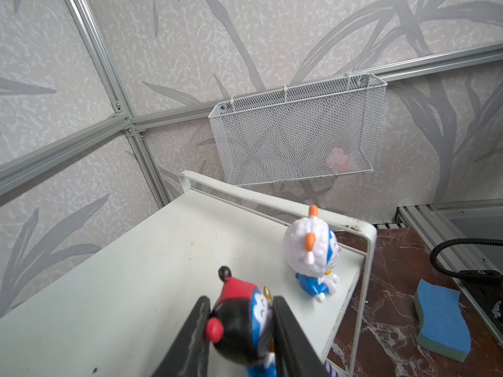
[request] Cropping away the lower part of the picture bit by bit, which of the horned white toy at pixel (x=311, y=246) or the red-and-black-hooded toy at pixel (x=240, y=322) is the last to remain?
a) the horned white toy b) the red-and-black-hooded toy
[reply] a
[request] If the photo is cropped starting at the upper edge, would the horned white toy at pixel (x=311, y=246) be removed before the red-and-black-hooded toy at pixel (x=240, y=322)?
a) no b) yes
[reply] b
